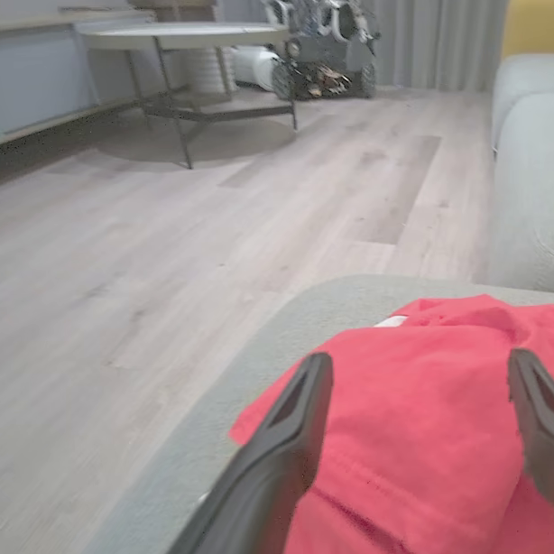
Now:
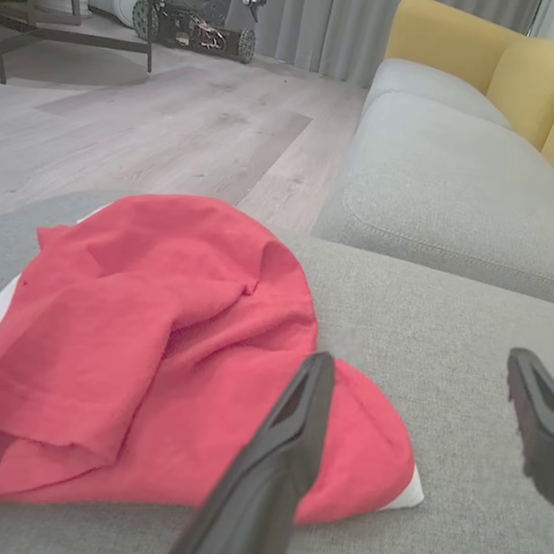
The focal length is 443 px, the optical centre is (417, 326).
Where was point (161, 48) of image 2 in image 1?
[299, 103]
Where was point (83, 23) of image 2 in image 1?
[234, 97]
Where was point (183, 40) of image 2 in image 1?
[315, 91]
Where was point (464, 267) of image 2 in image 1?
out of view
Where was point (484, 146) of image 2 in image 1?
out of view
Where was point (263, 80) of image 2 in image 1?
[389, 111]
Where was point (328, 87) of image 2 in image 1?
[448, 100]
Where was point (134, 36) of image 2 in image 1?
[276, 99]
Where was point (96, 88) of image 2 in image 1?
[260, 156]
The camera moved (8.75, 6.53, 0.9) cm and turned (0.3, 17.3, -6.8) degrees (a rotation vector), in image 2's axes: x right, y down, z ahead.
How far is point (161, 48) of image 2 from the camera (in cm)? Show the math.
In image 1: (299, 103)
Lens distortion: too large to triangulate
Estimated depth ≈ 242.1 cm
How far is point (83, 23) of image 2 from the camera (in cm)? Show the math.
In image 1: (234, 97)
Lens distortion: too large to triangulate
Estimated depth ≈ 236.0 cm
